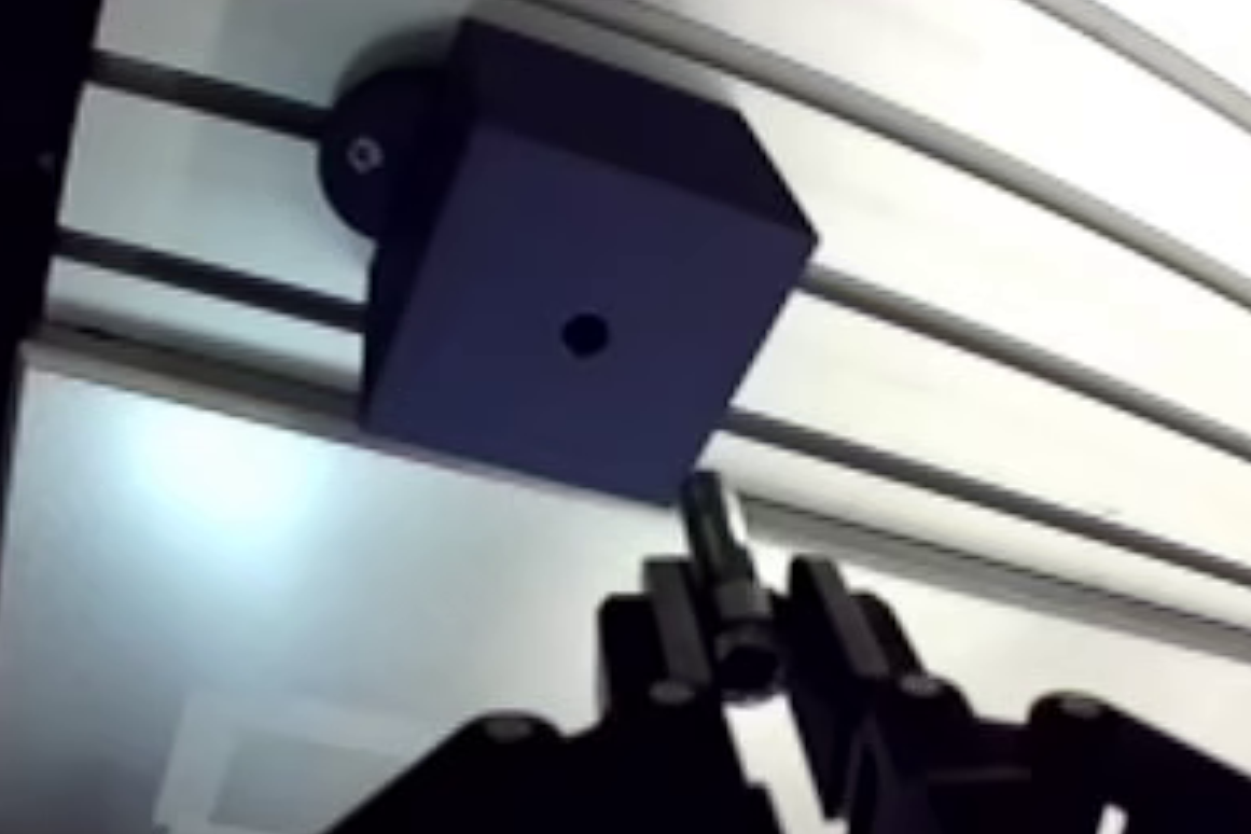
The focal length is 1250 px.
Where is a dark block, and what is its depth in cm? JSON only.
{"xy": [599, 237], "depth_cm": 24.0}
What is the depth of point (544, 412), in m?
0.27
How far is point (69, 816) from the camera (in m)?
0.43
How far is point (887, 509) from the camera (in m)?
0.39
